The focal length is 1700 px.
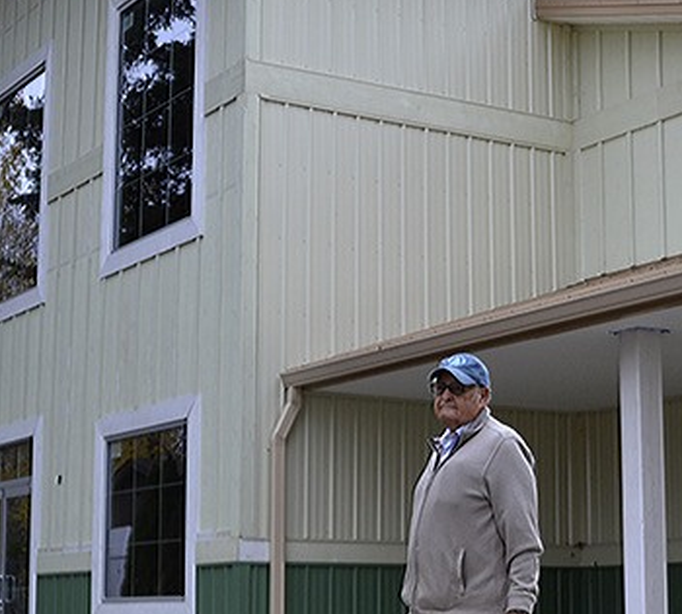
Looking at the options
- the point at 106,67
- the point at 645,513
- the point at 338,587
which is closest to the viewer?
the point at 645,513

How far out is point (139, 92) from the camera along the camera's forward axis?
13962mm

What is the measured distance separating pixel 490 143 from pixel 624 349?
384 centimetres

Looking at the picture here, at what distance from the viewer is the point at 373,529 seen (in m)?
12.2

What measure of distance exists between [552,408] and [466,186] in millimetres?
1819

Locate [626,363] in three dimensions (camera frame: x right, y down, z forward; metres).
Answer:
(1.61, 0.32, 9.58)

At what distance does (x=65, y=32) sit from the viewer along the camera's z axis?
1532 centimetres

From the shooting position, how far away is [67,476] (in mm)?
14453

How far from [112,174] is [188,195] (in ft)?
4.62

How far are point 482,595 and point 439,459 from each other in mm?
483

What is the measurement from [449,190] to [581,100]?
4.83 ft

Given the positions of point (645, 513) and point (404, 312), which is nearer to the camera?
point (645, 513)

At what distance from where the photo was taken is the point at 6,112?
1667cm

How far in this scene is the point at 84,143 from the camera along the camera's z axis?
575 inches

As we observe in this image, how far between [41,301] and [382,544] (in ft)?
14.9

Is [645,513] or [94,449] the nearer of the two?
[645,513]

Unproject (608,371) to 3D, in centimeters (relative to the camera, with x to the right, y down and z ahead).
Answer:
(175, 42, 1111)

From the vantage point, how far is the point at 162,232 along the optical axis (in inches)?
518

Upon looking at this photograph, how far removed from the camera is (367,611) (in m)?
12.2

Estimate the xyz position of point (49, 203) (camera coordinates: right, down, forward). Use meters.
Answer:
(-2.59, -0.92, 15.25)

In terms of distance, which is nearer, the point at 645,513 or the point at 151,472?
the point at 645,513

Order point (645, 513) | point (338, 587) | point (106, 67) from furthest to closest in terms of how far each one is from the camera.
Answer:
point (106, 67)
point (338, 587)
point (645, 513)

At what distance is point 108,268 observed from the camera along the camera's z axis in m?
13.9
